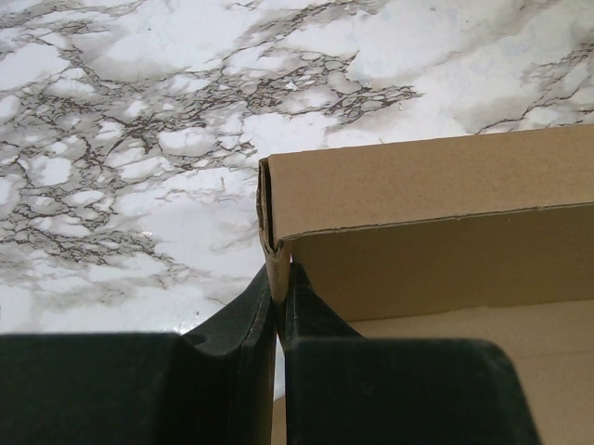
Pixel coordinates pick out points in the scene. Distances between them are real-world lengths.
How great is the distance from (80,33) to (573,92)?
36.8cm

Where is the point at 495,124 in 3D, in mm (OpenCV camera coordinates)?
(133, -69, 244)

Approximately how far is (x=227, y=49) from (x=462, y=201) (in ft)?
0.776

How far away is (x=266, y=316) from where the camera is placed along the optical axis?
3.60 inches

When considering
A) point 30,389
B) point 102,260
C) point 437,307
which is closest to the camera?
point 30,389

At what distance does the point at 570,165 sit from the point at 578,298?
138 millimetres

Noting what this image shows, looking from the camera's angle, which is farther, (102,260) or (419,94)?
(419,94)

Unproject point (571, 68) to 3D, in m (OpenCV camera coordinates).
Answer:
(0.194, -0.114, 0.257)

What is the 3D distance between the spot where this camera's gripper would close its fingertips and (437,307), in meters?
0.097

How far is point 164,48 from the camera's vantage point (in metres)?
0.274

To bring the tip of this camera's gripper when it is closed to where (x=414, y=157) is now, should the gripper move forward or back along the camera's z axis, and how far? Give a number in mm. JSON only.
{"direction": "back", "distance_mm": 42}

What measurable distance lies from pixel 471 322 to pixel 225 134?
0.192 metres

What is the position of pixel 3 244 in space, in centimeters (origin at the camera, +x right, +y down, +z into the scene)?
(-18.8, 1.1, 22.8)

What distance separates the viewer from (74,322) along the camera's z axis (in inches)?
8.31

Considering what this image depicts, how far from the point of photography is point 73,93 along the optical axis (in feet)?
0.865

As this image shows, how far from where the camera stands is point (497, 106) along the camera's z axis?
0.249 metres

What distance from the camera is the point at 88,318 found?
212 millimetres

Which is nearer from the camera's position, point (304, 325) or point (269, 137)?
point (304, 325)

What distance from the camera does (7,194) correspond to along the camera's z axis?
0.785 ft

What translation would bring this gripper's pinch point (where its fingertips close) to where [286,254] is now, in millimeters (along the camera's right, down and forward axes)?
(3, -11, -45)

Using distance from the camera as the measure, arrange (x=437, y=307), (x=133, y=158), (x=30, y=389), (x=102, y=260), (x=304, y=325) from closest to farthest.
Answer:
(x=30, y=389) < (x=304, y=325) < (x=437, y=307) < (x=102, y=260) < (x=133, y=158)

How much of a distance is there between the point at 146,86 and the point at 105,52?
0.163ft

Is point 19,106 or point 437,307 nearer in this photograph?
point 437,307

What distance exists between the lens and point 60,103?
261 millimetres

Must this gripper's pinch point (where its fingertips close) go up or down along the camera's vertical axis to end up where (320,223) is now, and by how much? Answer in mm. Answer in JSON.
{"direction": "up", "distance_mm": 20}

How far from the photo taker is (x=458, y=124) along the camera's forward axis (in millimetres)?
245

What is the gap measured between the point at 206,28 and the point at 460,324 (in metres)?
0.275
